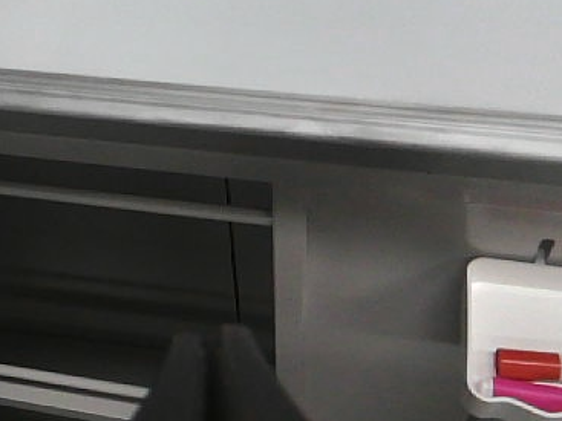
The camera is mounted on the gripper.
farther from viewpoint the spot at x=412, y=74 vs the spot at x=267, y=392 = the spot at x=412, y=74
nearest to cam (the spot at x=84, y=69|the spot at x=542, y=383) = the spot at x=84, y=69
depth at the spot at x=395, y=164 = 33.8 centimetres
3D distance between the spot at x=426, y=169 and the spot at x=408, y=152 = 1.6 centimetres
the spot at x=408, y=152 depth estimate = 32.6 centimetres
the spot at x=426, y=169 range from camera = 33.7 centimetres
